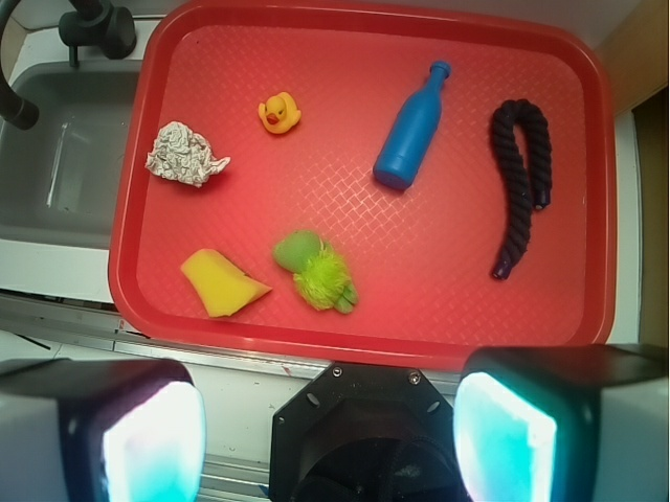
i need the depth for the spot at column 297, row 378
289mm.
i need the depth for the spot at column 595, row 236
276mm.
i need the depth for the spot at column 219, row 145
296mm.
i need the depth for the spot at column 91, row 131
317mm.
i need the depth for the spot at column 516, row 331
281mm.
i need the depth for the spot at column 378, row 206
289mm.
